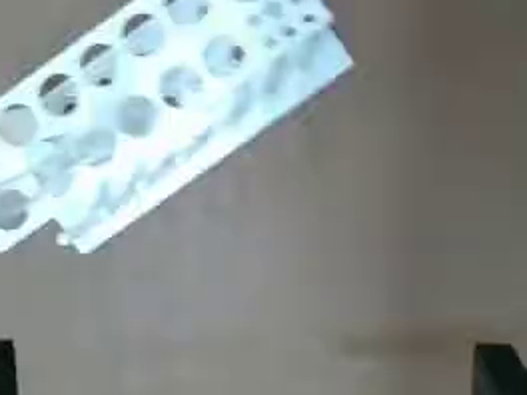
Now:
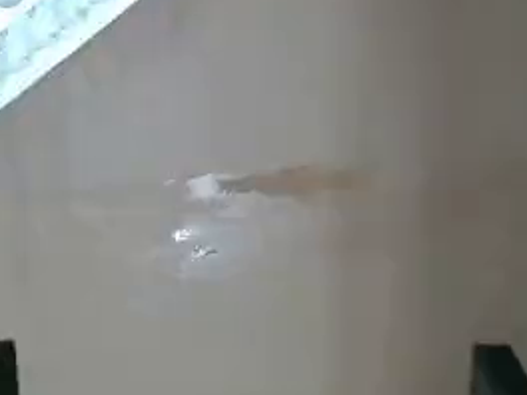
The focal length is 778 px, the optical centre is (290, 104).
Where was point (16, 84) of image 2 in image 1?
[122, 218]
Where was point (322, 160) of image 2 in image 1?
[474, 320]
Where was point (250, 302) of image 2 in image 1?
out of view
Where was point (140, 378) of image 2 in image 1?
out of view
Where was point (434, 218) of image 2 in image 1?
out of view
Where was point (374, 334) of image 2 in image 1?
out of view
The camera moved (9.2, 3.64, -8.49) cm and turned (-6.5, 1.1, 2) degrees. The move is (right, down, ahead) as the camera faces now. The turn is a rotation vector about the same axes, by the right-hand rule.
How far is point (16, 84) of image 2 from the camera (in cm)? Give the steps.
Match in image 1: (122, 218)
Lens distortion: small
Corrected for the turn = (122, 218) rotated by (6.5, -1.1, -2) degrees = (111, 135)
Shift in x = 111 - 16 = 95 px
Pixels from centre = 111 - 290 = -179 px
Depth = (focal length * move right - pixels from centre * move ahead) / shift = (778 * 9.2 - (-179) * (-8.49)) / 95 = (7157.6 - 1519.71) / 95 = 5637.89 / 95 = 59.3 cm
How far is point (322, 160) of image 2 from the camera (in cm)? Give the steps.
Match in image 1: (474, 320)
Lens distortion: small
Corrected for the turn = (474, 320) rotated by (6.5, -1.1, -2) degrees = (460, 221)
Shift in x = 460 - 322 = 138 px
Pixels from centre = 460 - 290 = 170 px
Depth = (focal length * move right - pixels from centre * move ahead) / shift = (778 * 9.2 - 170 * (-8.49)) / 138 = (7157.6 - (-1443.3)) / 138 = 8600.9 / 138 = 62.3 cm
